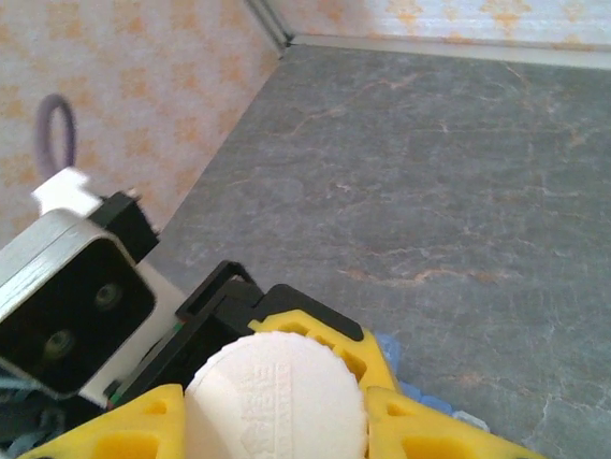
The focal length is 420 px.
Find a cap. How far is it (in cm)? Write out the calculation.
Pixel: (276, 425)
Edges: (186, 423), (366, 423)
Size in the image = 366 - 186 = 180 px
Real size ≈ 3.3 cm
Depth = focal length * real size / size in the image = 420 * 3.3 / 180 = 7.7 cm
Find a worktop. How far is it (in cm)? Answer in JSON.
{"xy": [450, 183], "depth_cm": 46.8}
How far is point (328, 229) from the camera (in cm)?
53.6
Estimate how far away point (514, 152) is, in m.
0.443
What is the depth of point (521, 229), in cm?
40.7
